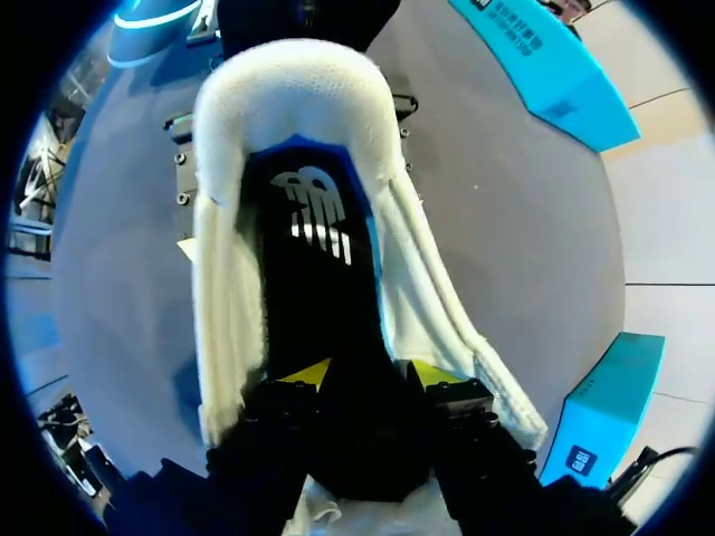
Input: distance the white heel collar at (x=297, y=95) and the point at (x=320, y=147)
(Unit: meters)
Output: 0.022
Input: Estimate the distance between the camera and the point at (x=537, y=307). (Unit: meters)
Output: 0.194
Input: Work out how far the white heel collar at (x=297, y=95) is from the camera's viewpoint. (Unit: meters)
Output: 0.038
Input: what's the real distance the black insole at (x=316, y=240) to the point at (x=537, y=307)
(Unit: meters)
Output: 0.216
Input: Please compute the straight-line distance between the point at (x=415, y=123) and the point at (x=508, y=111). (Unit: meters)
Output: 0.153
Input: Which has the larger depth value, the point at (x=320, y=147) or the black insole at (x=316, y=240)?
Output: black insole at (x=316, y=240)
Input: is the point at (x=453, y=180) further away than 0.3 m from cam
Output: No.
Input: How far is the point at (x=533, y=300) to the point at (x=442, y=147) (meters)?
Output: 0.166
